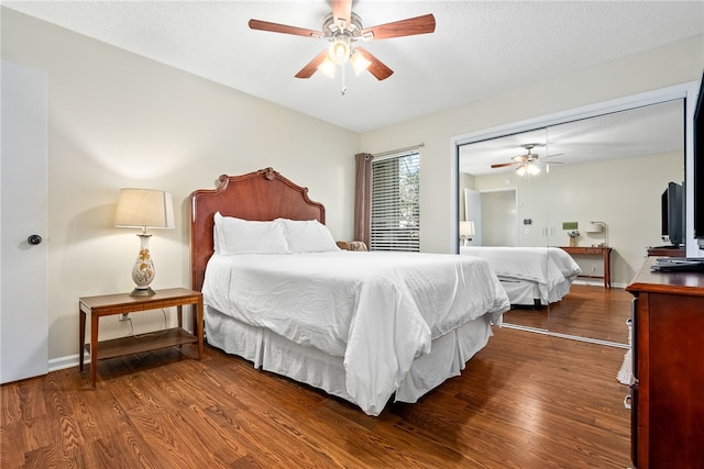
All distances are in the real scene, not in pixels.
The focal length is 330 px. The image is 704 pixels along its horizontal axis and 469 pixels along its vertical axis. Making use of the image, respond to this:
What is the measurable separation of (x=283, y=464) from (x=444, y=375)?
1.22 m

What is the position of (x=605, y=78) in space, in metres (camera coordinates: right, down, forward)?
(2.35, -1.45, 3.04)

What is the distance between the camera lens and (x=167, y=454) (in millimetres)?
1501

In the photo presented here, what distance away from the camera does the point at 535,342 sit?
10.3 ft

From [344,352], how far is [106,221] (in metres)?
2.34

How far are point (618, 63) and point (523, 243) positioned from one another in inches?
74.7

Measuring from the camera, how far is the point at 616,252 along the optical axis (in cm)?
326

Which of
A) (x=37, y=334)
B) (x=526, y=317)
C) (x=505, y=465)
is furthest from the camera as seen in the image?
(x=526, y=317)

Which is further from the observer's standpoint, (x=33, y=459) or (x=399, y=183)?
(x=399, y=183)

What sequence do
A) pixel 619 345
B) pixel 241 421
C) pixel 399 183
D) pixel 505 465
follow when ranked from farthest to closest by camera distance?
pixel 399 183 → pixel 619 345 → pixel 241 421 → pixel 505 465

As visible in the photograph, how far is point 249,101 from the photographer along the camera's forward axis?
3.72 metres

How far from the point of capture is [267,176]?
12.4 feet

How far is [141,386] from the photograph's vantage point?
220 cm

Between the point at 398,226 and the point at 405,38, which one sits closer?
the point at 405,38

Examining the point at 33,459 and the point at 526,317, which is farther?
the point at 526,317

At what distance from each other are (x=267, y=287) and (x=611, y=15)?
10.4ft

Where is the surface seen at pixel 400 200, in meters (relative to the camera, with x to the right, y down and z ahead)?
(0.70, -0.49, 4.71)

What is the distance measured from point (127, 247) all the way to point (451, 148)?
363 cm

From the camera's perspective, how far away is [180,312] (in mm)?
3039

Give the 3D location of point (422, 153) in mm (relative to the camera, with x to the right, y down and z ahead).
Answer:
(947, -1086, 4383)

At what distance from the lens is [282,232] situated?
3.46m

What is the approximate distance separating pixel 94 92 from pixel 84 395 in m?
2.30

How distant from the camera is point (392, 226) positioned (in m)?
4.82
